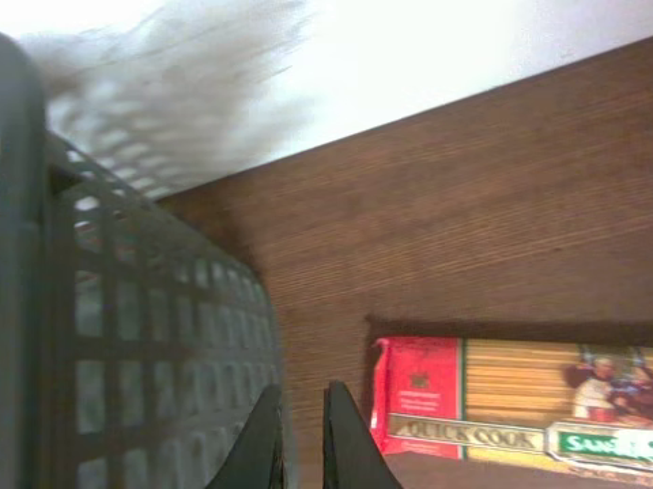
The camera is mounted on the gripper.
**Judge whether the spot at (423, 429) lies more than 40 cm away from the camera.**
no

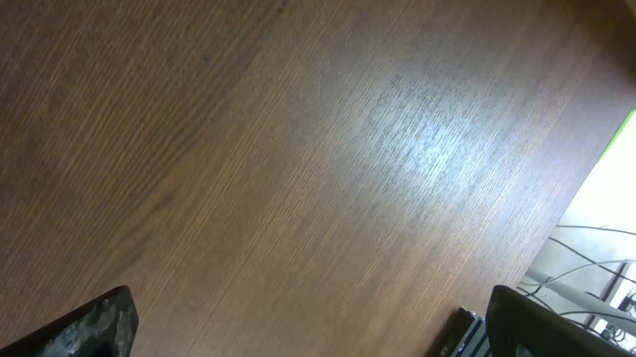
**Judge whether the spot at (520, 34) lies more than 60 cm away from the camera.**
no

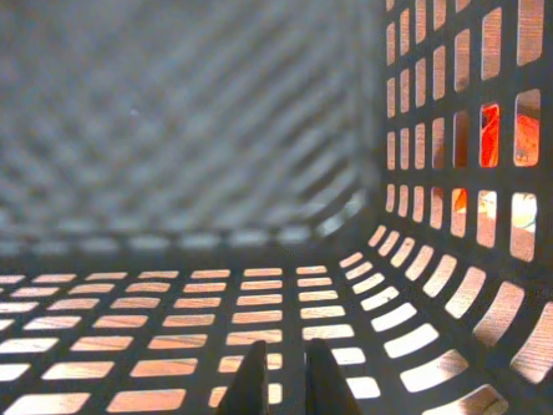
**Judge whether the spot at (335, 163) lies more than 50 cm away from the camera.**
no

